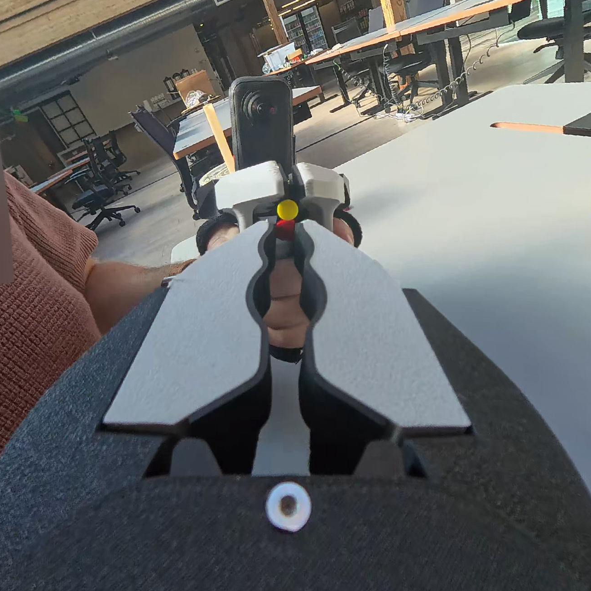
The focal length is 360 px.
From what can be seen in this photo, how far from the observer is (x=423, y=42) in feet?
8.27

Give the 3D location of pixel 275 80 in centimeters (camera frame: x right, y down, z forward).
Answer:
(-1.4, -15.0, 23.6)

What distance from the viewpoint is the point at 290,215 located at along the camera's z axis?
0.13 meters

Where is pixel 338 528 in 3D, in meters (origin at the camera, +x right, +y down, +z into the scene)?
(0.005, 0.030, 0.051)

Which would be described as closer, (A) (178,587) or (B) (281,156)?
(A) (178,587)

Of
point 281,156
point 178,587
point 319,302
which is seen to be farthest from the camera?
point 281,156

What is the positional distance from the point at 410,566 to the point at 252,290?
62 mm

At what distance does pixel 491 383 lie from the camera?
75 millimetres

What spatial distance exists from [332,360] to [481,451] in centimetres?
2.9

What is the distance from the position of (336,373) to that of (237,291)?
0.03 metres

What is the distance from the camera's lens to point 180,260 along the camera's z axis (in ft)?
1.99

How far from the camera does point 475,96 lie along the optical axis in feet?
10.00

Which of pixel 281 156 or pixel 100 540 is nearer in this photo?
pixel 100 540

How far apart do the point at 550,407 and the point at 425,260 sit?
18.2 centimetres

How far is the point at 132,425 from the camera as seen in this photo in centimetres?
6.5

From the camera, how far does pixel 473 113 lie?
661mm

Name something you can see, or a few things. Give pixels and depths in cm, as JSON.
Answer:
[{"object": "pale table", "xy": [511, 242], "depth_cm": 34.7}]

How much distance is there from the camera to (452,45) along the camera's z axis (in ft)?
8.87
